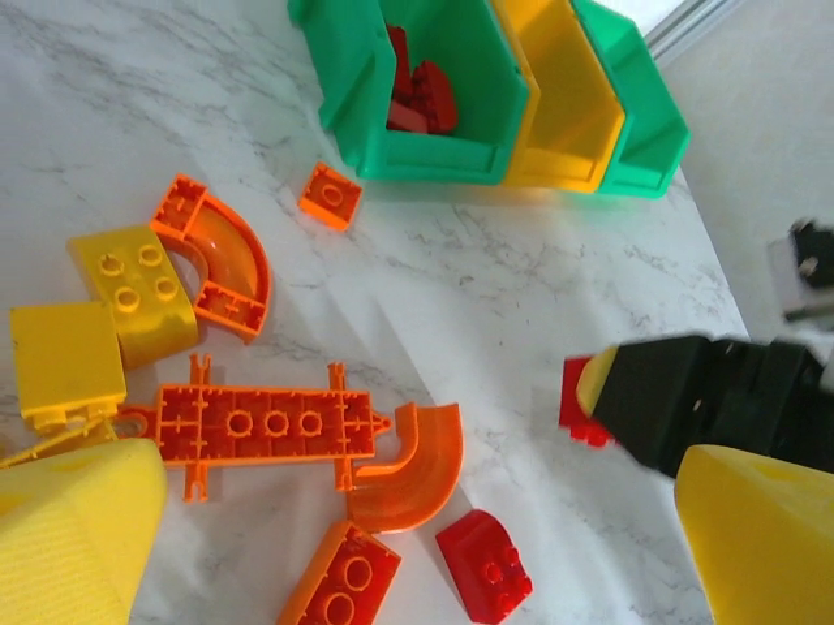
Is the yellow bin @ (575, 116) more or less of a hazard to an arm working on the left side of the view than to one on the right?
=> less
If you trim the photo inward from its right edge, which gets cut off first, the small orange square @ (331, 195) or the yellow brick @ (125, 266)?
=> the small orange square
Pulling the yellow brick @ (125, 266) toward the side edge of the photo it's closest to: right or left?
=> left
